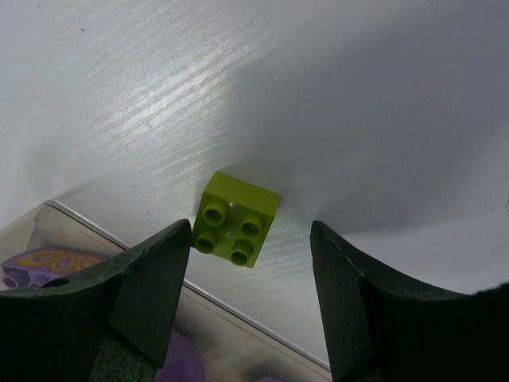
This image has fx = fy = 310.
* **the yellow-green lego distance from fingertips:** 0.02 metres.
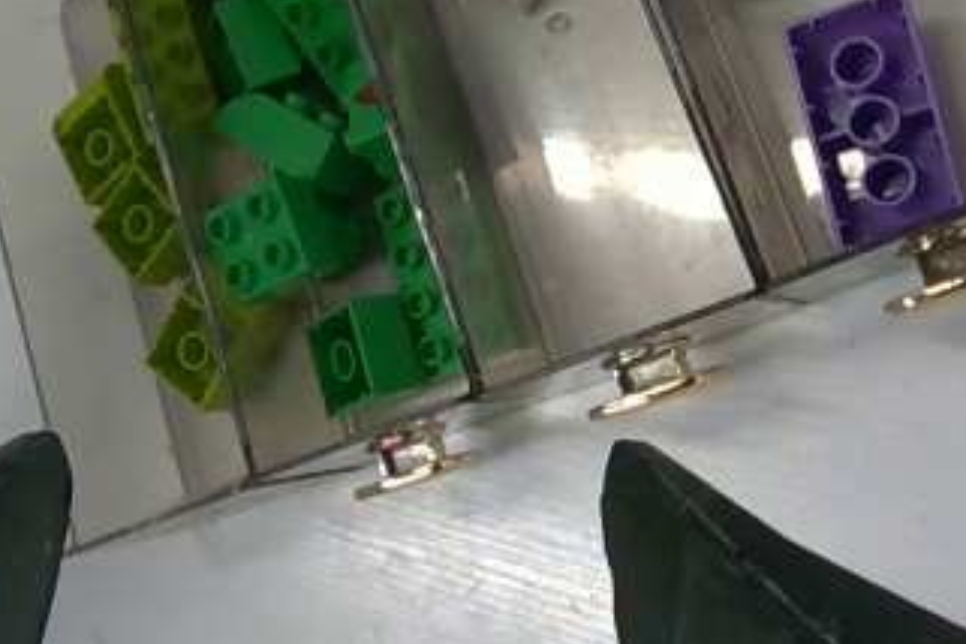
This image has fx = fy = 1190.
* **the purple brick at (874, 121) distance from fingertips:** 0.23 metres.
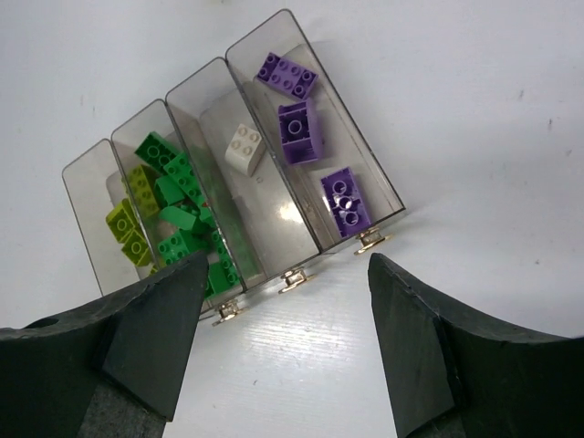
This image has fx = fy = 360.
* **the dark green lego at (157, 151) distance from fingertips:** 0.33 metres.
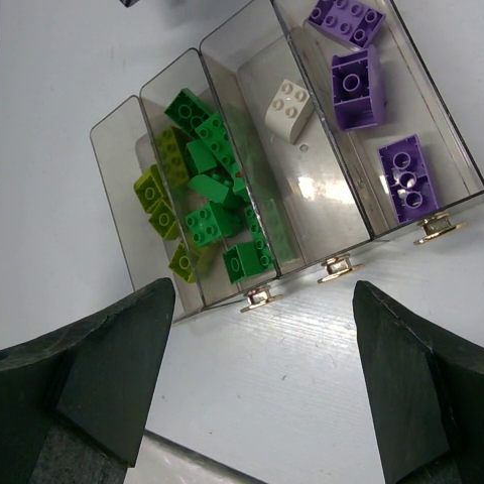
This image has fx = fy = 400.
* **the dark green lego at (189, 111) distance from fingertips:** 0.31 metres.
